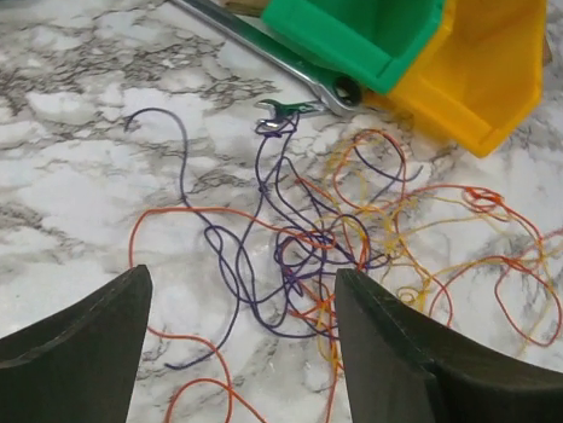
Point column 534, row 381 to point column 306, row 81, how far, in inches? roughly 13.7 in
Say how far point column 156, row 224 is from point column 303, row 146. Answer in inches. roughly 5.5 in
If I drew a straight line from point column 152, row 337 to point column 79, row 33, how long would it be, in inches? roughly 8.2 in
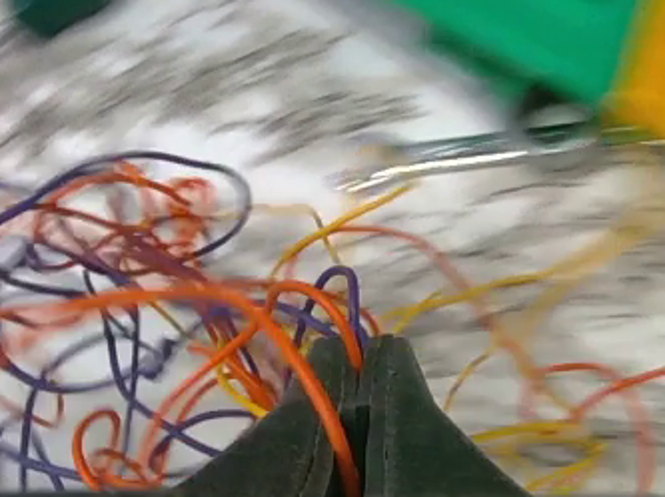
Point column 544, row 80 to point column 430, row 416, how far, in inches? roughly 7.6 in
Say how far point column 400, row 380 is from point column 342, row 496. Answer in inches. roughly 1.3 in
If I drew a straight line from point column 520, row 252 to point column 526, row 122, how long would it be, in inches? roughly 1.8 in
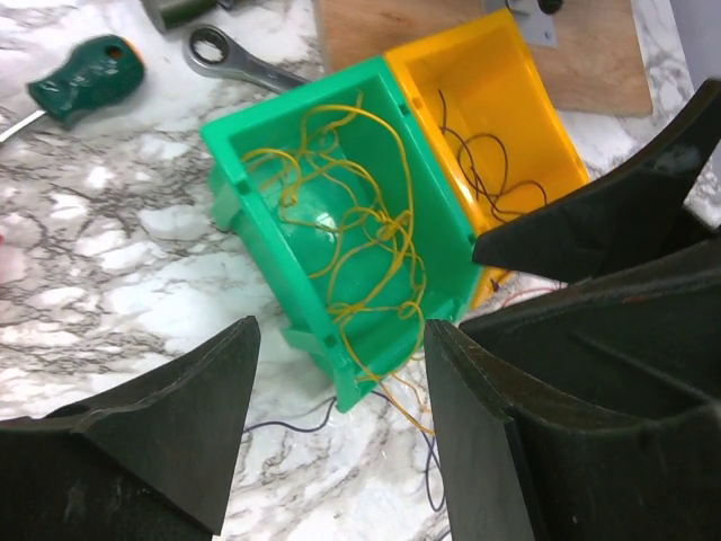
Point column 241, row 425 to point column 223, row 38, how far, in inches? roughly 10.7 in
Say how far point column 635, row 347 is from point column 677, row 64. Answer in inches. roughly 26.8 in
If I drew a straight line from point column 462, row 45 to point column 573, row 330, how long would it be, in inches? roughly 9.7 in
